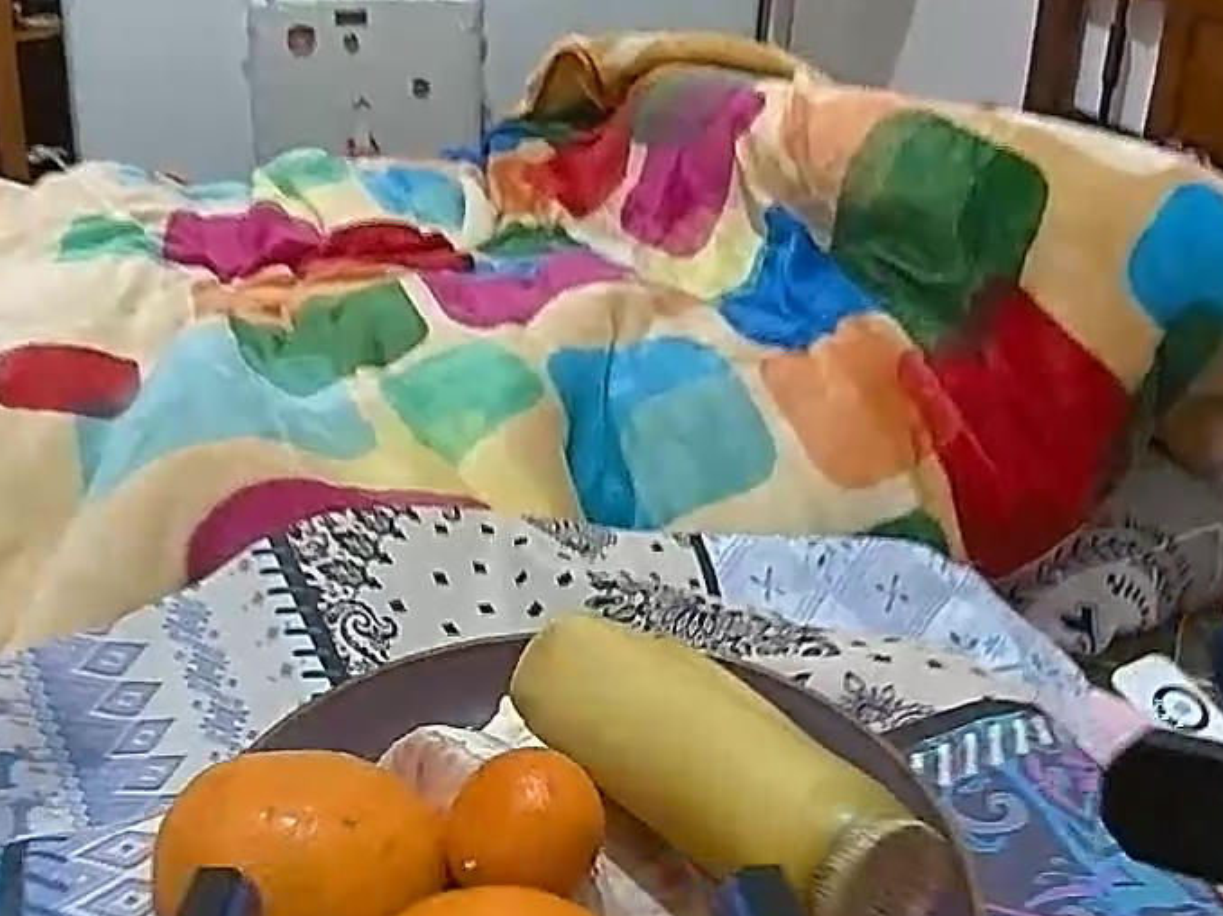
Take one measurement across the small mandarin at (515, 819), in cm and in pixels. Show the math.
Physical size ≈ 3.2 cm
Edge pixels: (443, 812), (605, 828)
Apparent size = √((605 - 443)² + (828 - 812)²) = 163 px
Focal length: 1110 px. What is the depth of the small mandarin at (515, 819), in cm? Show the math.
Distance from the camera = focal length × physical size / apparent size = 1110 × 3.2 / 163 = 21.8 cm
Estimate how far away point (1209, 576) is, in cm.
66.1
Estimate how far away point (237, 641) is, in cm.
42.0
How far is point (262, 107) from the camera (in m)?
1.560
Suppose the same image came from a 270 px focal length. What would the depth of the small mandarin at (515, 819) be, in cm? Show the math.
Distance from the camera = focal length × physical size / apparent size = 270 × 3.2 / 163 = 5.3 cm
